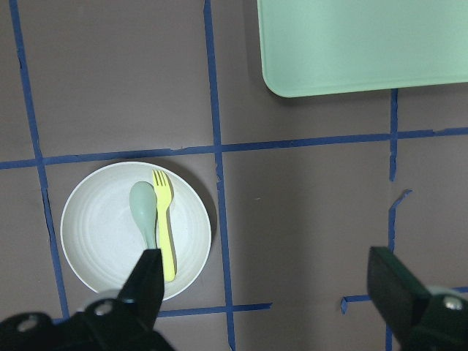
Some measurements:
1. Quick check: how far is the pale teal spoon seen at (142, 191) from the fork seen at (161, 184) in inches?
1.1
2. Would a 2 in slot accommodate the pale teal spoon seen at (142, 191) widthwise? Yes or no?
yes
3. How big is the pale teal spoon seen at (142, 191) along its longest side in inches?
2.8
